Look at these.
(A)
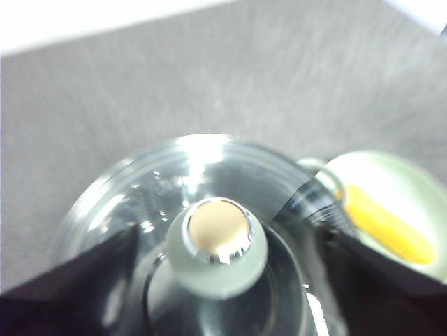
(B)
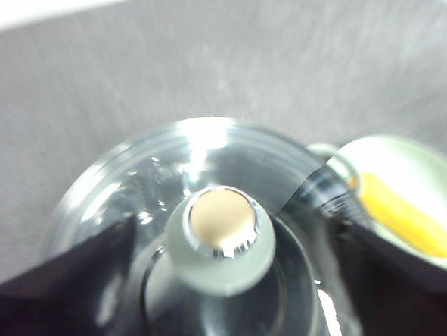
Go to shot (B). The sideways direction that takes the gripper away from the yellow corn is left.
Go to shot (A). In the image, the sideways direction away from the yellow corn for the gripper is left.
